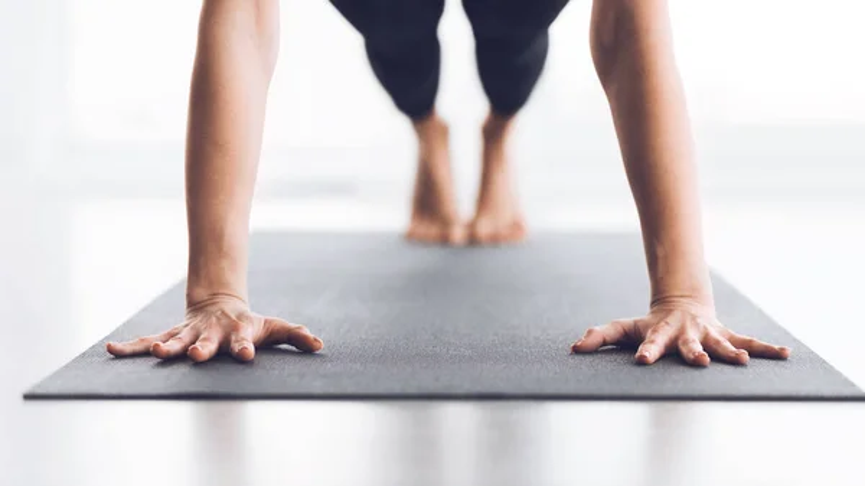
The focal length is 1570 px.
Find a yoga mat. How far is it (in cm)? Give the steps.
Position in the image: (446, 326)
Opposite edges: (25, 395), (838, 372)
Size in pixels = √((838 - 25)² + (395 - 372)²) = 813 px
Actual size ≈ 59.0 cm
Distance = focal length × actual size / size in pixels = 1570 × 59.0 / 813 = 113.9 cm
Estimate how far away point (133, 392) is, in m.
0.928
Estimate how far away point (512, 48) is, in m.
1.541
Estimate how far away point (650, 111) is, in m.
1.048
